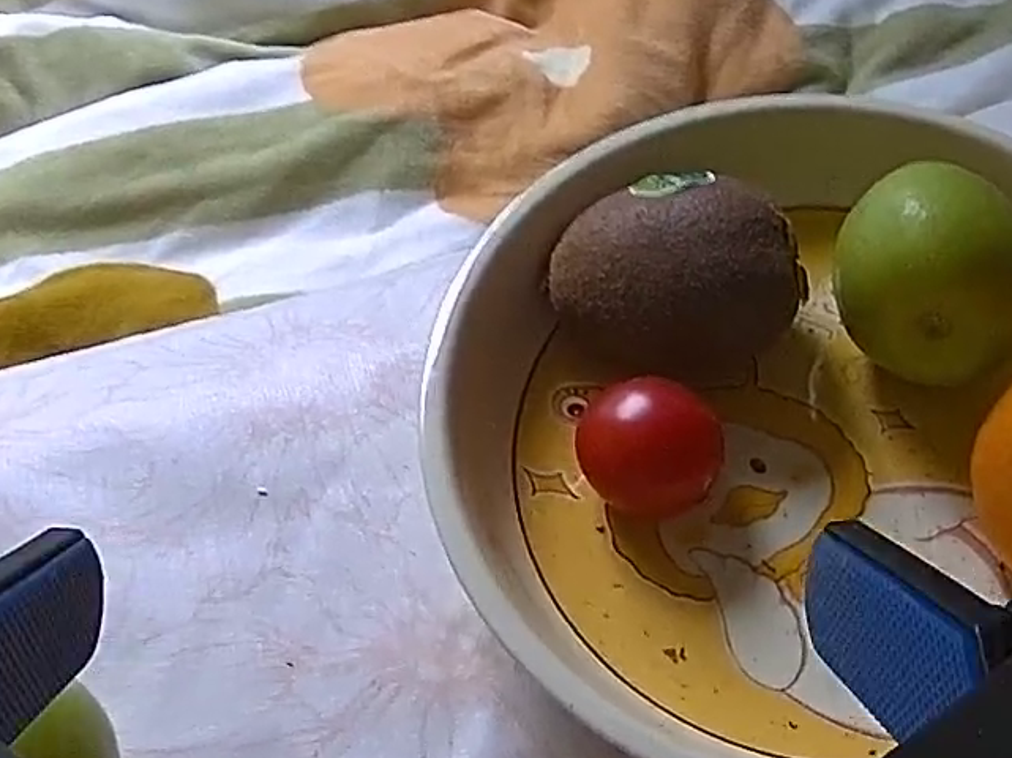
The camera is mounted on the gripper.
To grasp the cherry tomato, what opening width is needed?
roughly 1.3 in
